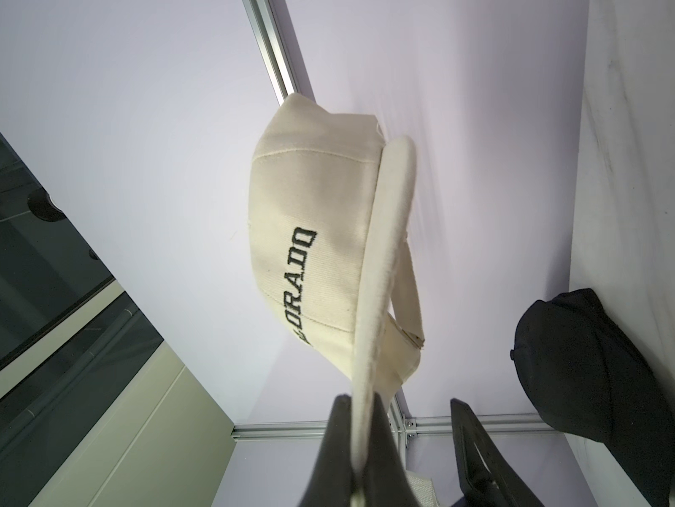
* **distance from camera to the spot at <118, 192> (metres):** 0.563
* **the spot at <273, 347> depth value (metres):** 0.724
* **depth margin the spot at <557, 477> over the spot at <589, 159> (metres):** 0.266
